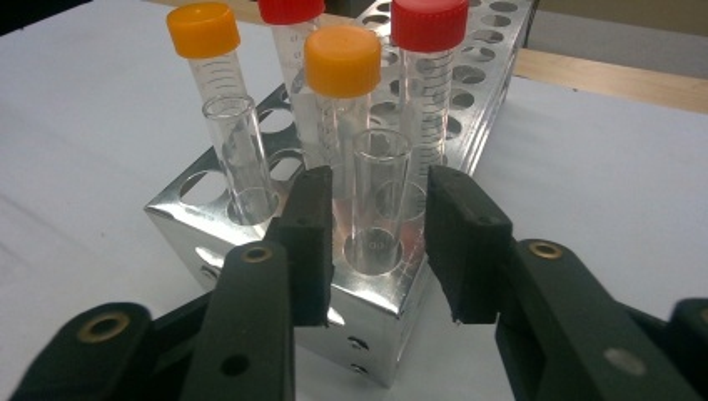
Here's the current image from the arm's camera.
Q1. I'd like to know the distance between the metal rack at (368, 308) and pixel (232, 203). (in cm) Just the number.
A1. 6.2

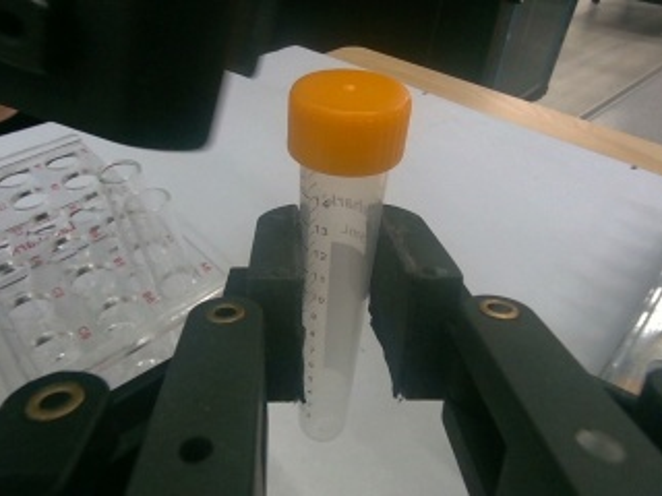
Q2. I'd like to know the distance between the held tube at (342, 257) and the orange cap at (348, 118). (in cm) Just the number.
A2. 2.9

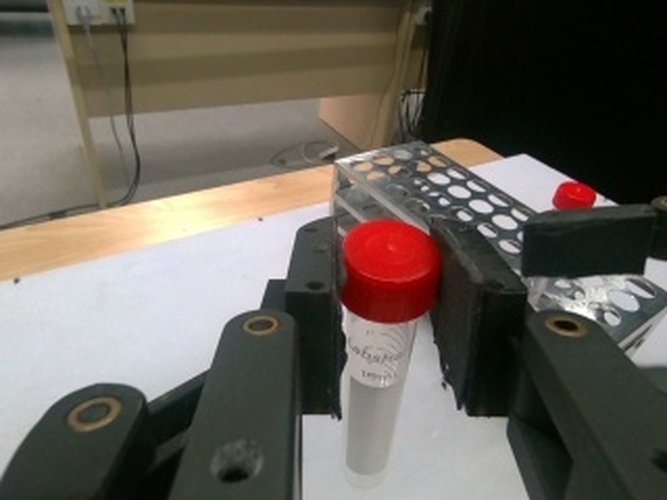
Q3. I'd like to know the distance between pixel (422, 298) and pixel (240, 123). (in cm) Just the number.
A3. 235.9

